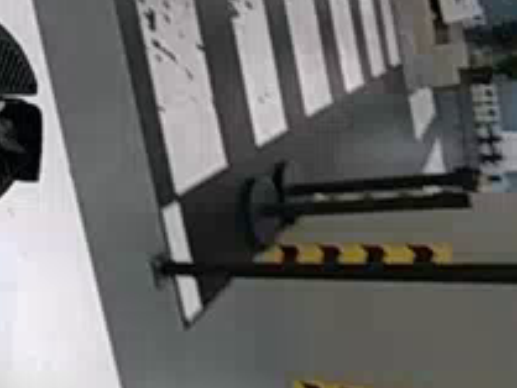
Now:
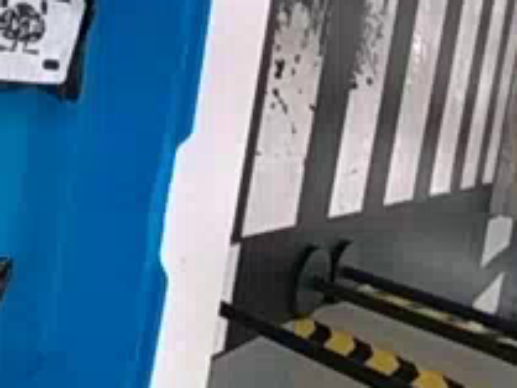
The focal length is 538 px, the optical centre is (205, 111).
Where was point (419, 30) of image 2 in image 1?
out of view
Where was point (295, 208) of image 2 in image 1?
[221, 148]
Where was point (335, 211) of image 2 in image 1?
[261, 138]
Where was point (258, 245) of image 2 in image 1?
[198, 197]
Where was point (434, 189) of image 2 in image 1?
[349, 85]
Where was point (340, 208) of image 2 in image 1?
[265, 134]
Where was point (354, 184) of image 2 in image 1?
[271, 106]
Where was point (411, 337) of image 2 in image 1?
[371, 222]
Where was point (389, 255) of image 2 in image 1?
[329, 161]
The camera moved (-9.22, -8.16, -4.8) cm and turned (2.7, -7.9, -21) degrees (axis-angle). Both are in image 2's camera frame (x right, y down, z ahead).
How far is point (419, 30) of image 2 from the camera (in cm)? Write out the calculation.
In image 1: out of view, so can't triangulate
Estimated depth ~ 310.8 cm
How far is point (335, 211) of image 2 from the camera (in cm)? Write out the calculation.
In image 1: (261, 138)
Lens distortion: small
With the camera's turn undone = (261, 138) rotated by (-2.7, 7.9, 21) degrees = (318, 196)
Shift in x = 318 - 335 = -17 px
Pixels from centre = 318 - 205 = 113 px
Depth = (focal length * move right - pixels from centre * move ahead) / shift = (538 * (-9.22) - 113 * (-4.8)) / (-17) = (-4960.36 - (-542.4)) / (-17) = -4417.96 / (-17) = 259.9 cm
